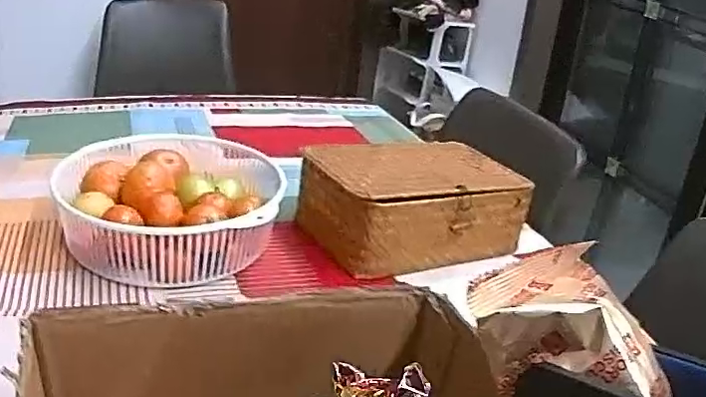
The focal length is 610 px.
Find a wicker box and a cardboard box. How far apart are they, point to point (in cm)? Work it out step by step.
Wicker box: pixel (387, 210), depth: about 61.6 cm
Cardboard box: pixel (116, 386), depth: about 32.6 cm
Difference in the image plane: about 22.5 cm
Depth difference = 61.6 - 32.6 = 29.0 cm
Total distance = sqrt(difference in the image plane^2 + depth difference^2) = sqrt(22.5^2 + 29.0^2) = 36.7 cm
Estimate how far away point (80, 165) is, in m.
0.68
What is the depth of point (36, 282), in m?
0.58
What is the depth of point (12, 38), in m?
1.71
